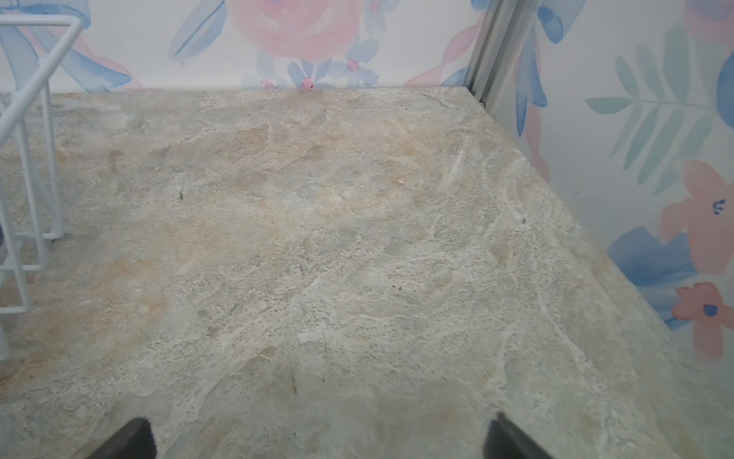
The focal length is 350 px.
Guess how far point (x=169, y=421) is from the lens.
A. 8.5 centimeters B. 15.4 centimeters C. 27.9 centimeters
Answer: B
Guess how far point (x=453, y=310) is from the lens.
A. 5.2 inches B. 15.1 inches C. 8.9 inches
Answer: C
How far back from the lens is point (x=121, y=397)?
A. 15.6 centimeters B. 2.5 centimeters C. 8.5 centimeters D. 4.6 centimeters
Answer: A
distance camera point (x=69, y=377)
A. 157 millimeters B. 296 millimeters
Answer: A
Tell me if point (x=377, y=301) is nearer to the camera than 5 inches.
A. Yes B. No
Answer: B
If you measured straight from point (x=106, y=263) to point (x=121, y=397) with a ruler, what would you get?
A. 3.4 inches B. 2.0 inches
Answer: A
